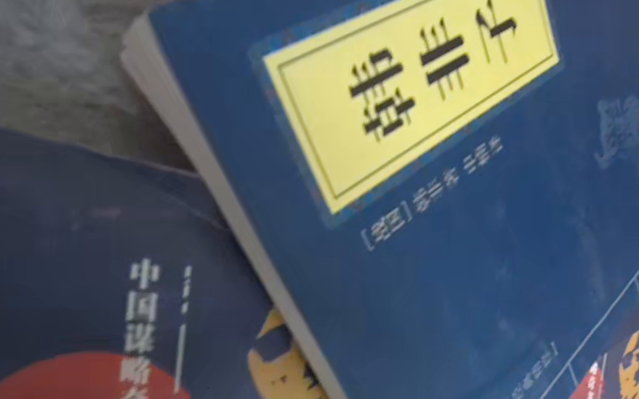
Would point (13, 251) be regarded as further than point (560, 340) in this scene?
No

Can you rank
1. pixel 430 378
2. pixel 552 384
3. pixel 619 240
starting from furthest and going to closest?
pixel 619 240, pixel 552 384, pixel 430 378

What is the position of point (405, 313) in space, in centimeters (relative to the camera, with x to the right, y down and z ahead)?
(2.0, 2.4, 12.1)

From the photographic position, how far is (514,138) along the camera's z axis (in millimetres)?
140

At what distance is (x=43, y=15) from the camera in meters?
0.12

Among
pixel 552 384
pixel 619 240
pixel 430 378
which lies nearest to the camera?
pixel 430 378

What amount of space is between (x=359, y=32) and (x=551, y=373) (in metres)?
0.10

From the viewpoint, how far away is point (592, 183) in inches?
6.26

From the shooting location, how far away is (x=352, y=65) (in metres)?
0.12

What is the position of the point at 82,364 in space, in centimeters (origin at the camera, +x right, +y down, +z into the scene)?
(-4.0, 2.8, 10.5)

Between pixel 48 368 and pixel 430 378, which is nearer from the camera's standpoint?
pixel 48 368

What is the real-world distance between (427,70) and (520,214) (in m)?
0.04

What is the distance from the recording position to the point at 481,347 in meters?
0.13

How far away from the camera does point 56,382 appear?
103 millimetres

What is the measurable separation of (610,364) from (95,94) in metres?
0.19

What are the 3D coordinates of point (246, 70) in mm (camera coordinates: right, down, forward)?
(-11, -20, 107)

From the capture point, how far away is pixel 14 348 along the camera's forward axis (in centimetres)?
10.2

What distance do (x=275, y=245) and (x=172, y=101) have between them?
0.03 meters

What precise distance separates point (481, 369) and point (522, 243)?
1.37 inches

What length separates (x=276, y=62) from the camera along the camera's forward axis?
11.0 cm

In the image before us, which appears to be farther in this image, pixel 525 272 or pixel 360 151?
pixel 525 272

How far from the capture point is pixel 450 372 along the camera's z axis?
4.98 inches

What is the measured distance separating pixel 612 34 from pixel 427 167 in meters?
0.09
